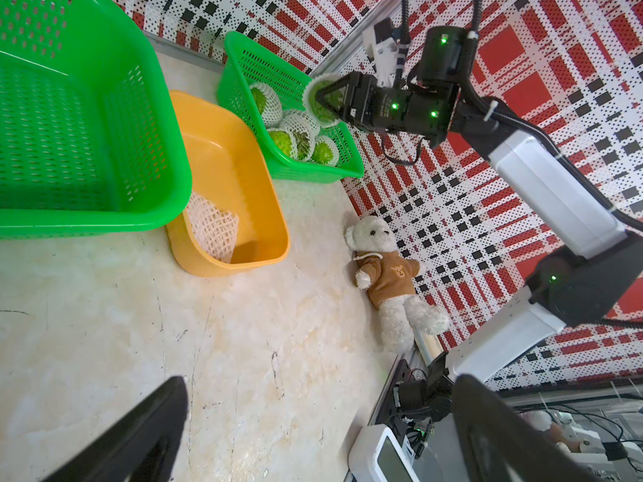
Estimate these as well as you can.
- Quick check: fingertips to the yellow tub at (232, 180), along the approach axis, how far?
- I'd say 15.4in.
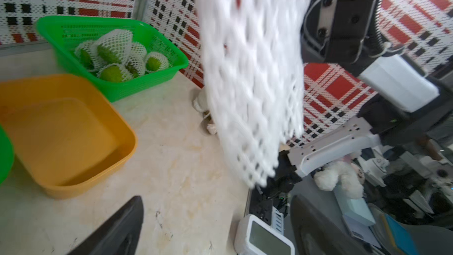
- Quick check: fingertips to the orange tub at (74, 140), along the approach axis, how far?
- I'd say 8.8in.
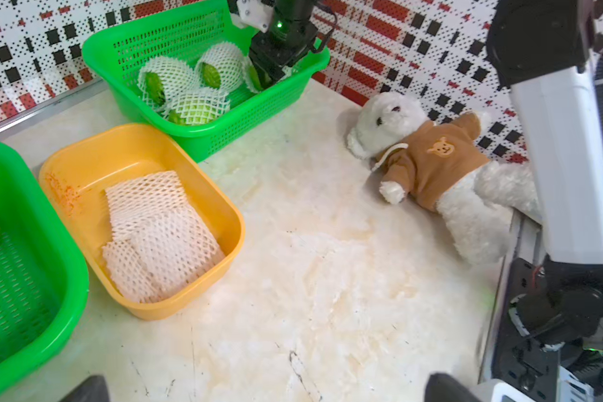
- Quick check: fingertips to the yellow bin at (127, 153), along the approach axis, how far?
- I'd say 15.4in.
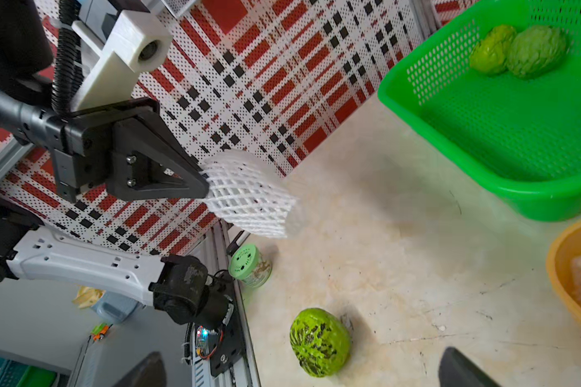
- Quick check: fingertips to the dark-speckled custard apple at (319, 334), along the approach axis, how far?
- I'd say 6.7in.
